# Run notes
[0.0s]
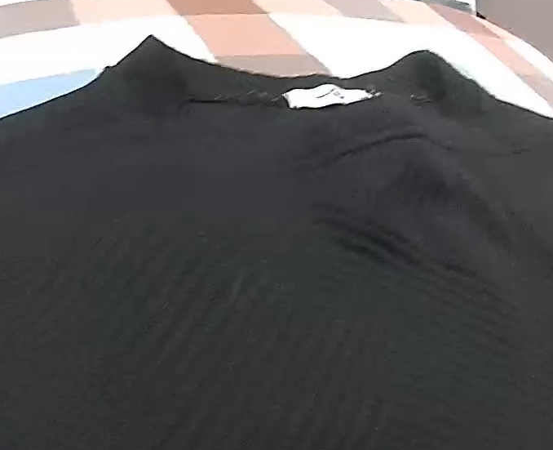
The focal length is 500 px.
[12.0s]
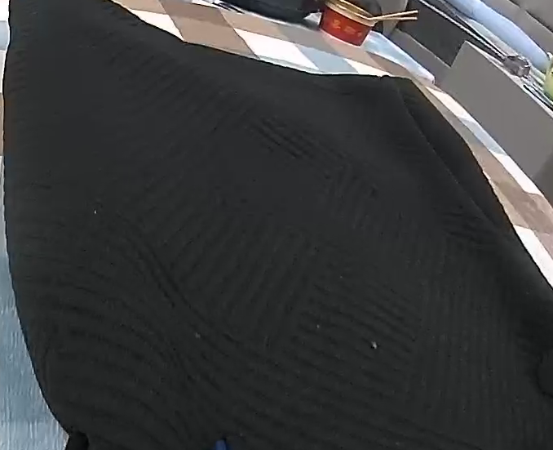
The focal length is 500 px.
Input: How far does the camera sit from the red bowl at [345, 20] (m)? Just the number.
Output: 1.066
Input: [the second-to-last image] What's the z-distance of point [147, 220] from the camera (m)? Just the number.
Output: 0.168
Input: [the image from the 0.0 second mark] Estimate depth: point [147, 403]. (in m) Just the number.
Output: 0.125
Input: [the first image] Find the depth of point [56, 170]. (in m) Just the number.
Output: 0.177
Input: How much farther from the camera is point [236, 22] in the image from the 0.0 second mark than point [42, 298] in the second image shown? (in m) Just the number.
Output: 0.217
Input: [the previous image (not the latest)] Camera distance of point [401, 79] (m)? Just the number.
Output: 0.297
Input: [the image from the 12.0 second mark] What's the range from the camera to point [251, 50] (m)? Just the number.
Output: 0.447
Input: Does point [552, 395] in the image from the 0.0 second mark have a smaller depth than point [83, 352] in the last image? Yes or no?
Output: No
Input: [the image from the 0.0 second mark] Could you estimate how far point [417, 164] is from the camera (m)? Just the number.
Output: 0.209
